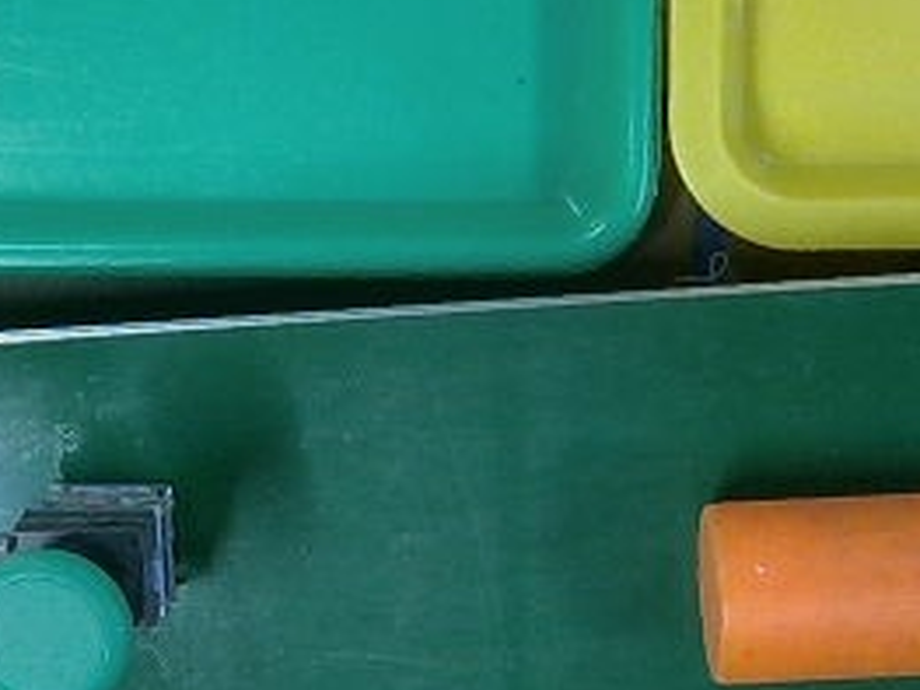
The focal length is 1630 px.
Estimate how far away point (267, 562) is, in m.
0.43
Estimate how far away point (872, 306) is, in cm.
41.8
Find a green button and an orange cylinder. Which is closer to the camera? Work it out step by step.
Green button: at (47, 632), depth ≈ 35.6 cm
Orange cylinder: at (834, 586), depth ≈ 40.0 cm
Comparison: 35.6 < 40.0
Closer: green button
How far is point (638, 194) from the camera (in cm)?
45.5
